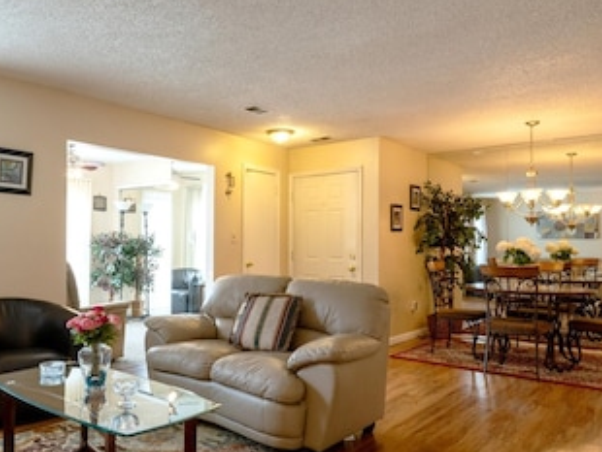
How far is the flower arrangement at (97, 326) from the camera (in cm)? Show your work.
Endpoints: (66, 325), (122, 325)
Real size ≈ 28.3 cm
Size in pixels = 122 − 66 = 56 px
Focal length ≈ 510 px
Distance = focal length × real size / size in pixels = 510 × 28.3 / 56 = 257.7 cm
